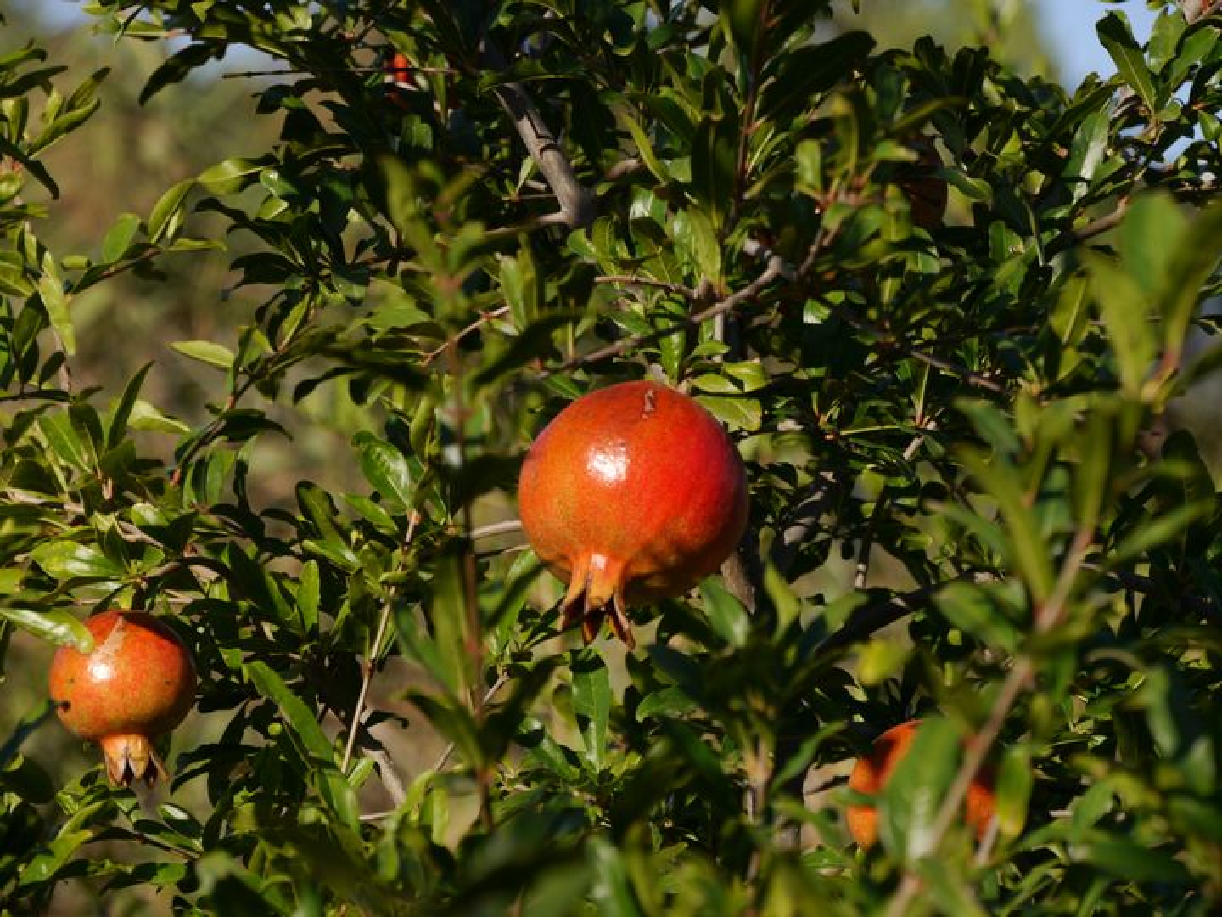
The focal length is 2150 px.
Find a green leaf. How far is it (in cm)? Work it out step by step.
Pixel: (309, 742)
Edges: (258, 661), (358, 829)
Size in the image = √((358 − 258)² + (829 − 661)²) = 196 px
Real size ≈ 7.2 cm
Depth = focal length × real size ÷ size in the image = 2150 × 7.2 ÷ 196 = 79.0 cm
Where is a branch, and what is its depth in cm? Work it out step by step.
Pixel: (374, 652)
Edges: (340, 771), (414, 513)
Size in the image = √((414 − 340)² + (771 − 513)²) = 268 px
Real size ≈ 11.1 cm
Depth = focal length × real size ÷ size in the image = 2150 × 11.1 ÷ 268 = 89.0 cm
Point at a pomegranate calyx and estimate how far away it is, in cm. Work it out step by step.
Pixel: (598, 598)
Edges: (586, 554), (630, 649)
Size in the image = √((630 − 586)² + (649 − 554)²) = 105 px
Real size ≈ 3.6 cm
Depth = focal length × real size ÷ size in the image = 2150 × 3.6 ÷ 105 = 73.7 cm
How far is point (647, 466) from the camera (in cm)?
73.0
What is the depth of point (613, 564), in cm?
74.1
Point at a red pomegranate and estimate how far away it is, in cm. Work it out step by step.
Pixel: (630, 501)
Edges: (569, 624), (681, 396)
Size in the image = √((681 − 569)² + (624 − 396)²) = 254 px
Real size ≈ 8.7 cm
Depth = focal length × real size ÷ size in the image = 2150 × 8.7 ÷ 254 = 73.6 cm
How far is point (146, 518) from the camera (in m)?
0.90
